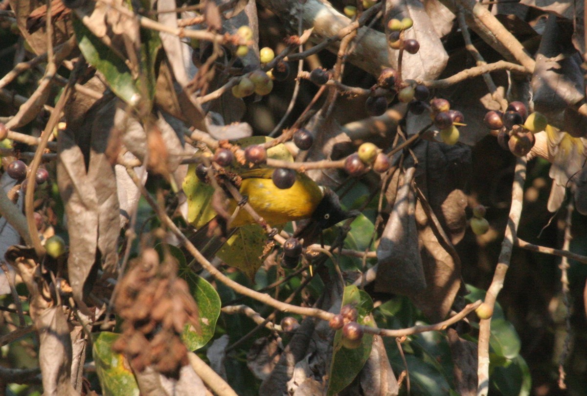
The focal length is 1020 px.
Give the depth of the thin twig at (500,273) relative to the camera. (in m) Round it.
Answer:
0.78m
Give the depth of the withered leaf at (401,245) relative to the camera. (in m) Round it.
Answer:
0.81m
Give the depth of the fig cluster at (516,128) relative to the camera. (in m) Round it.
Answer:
0.74m
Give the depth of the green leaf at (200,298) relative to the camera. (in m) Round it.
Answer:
0.72m
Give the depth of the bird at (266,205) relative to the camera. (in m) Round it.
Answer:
0.85m
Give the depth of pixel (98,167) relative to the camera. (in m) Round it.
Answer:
0.63m
